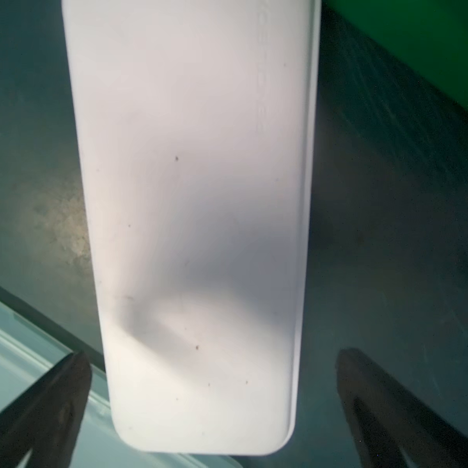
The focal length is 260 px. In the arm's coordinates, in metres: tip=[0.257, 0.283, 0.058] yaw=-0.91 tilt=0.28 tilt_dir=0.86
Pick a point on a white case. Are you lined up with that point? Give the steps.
White case: pixel (194, 77)
Where the gripper would land: (212, 336)
Error right in the image ≈ -0.008 m
Error up in the image ≈ 0.097 m
Image right, in the arm's axes = (cos(yaw), sin(yaw)) = (cos(-0.91), sin(-0.91)) = (0.614, -0.790)
Image up, in the arm's axes = (-sin(yaw), cos(yaw)) = (0.790, 0.614)
Move = error right × image right + error up × image up = -0.008 × (0.614, -0.790) + 0.097 × (0.790, 0.614) = (0.072, 0.066) m
New position = tip + move = (0.257, 0.283) + (0.072, 0.066) = (0.329, 0.349) m
Distance to move = √(0.072² + 0.066²) = 0.098 m
Lined up (within 0.02 m)? 0.098 ≥ 0.02, so no
